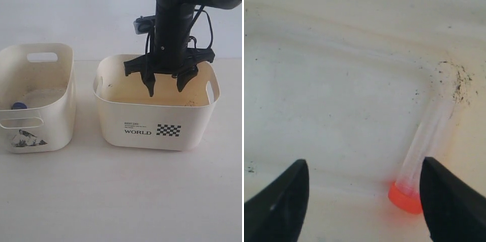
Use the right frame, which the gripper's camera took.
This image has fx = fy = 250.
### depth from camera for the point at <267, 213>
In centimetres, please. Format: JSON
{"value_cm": 7.6}

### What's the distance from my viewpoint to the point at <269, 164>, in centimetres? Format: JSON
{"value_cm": 23.6}

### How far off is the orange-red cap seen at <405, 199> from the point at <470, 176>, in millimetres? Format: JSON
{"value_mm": 68}

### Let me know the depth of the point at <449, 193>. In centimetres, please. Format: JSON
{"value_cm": 9.0}

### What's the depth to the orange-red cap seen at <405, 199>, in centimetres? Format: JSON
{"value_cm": 23.7}

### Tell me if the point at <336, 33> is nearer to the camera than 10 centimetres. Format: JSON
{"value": false}

